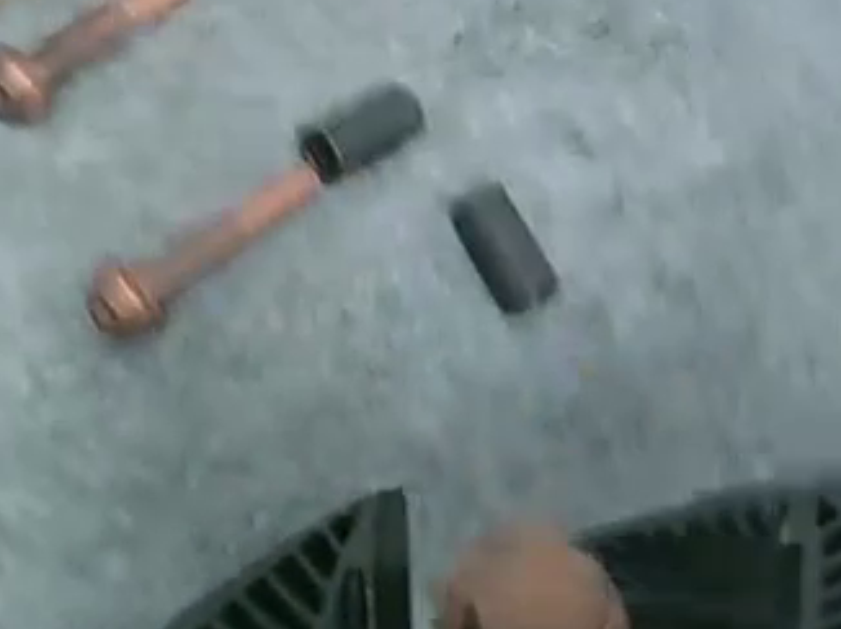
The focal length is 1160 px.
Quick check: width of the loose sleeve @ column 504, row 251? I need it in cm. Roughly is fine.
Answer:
2 cm
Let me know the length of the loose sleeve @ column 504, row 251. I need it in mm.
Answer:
39 mm
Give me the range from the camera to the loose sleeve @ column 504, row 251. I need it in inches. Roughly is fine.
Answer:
13 in
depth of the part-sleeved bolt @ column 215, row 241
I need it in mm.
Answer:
301 mm
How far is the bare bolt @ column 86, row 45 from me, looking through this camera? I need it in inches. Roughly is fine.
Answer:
12 in
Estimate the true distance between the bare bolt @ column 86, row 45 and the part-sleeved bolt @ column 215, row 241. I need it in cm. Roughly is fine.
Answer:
7 cm
